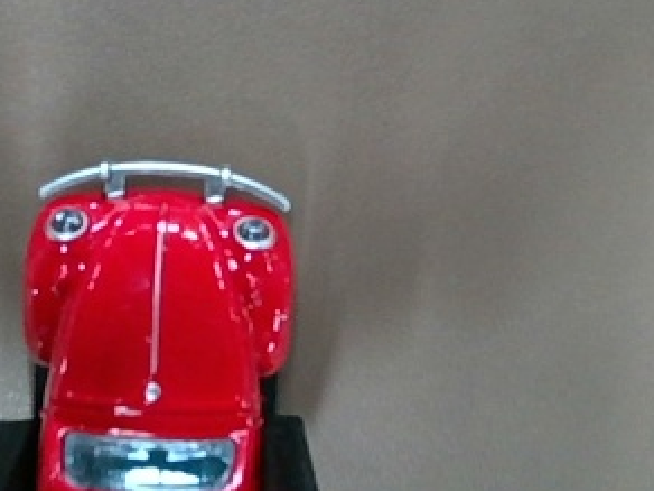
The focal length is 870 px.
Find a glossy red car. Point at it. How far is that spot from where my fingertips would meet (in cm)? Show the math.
Where the fingertips would meet: pixel (149, 466), depth ≈ 16.4 cm
Glossy red car: pixel (160, 283), depth ≈ 13.1 cm
Forward = object depth − fingertip depth = 13.1 − 16.4 = -3.3 cm
Right of the fingertips ≈ 0.4 cm
Down from the fingertips ≈ -4.0 cm
Straight-line distance = √(forward² + right² + down²) = √((-3.3)² + 0.4² + (-4.0)²) = 5.2 cm
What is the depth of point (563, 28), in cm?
15.7
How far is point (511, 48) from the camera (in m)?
0.157
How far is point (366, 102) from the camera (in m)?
0.159
